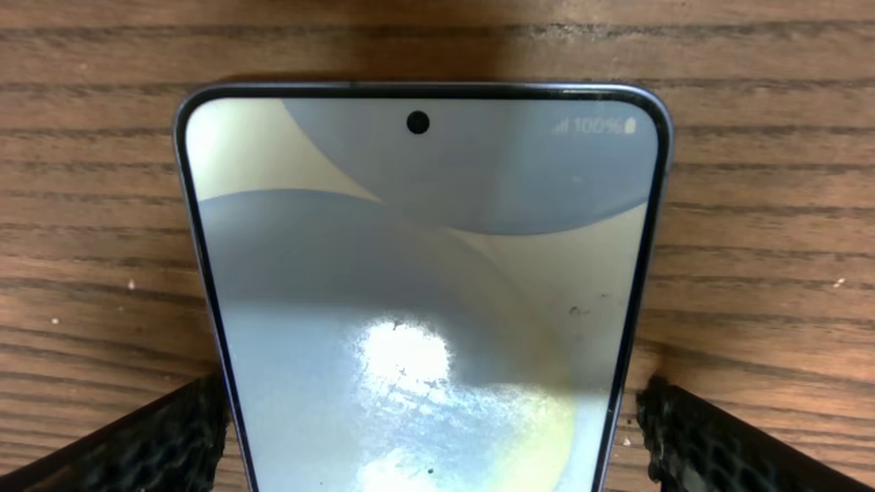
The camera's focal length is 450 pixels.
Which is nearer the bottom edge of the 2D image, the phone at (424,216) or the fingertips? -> the fingertips
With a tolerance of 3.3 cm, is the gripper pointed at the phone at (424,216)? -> no
